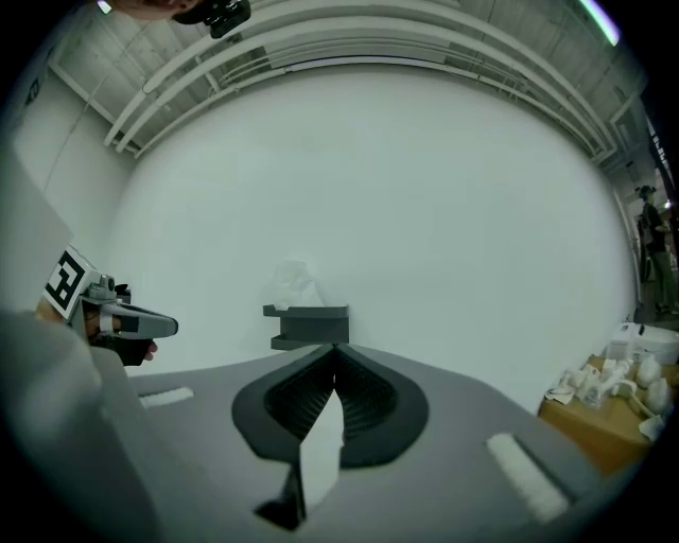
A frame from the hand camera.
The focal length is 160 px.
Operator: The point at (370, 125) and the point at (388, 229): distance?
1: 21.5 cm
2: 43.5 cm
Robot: 2
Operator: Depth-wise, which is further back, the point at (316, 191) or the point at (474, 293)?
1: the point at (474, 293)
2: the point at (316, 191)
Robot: 2
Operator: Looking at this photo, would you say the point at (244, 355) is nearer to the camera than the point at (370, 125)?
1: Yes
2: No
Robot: 1
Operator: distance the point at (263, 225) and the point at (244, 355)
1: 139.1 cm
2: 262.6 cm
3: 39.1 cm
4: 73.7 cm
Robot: 3
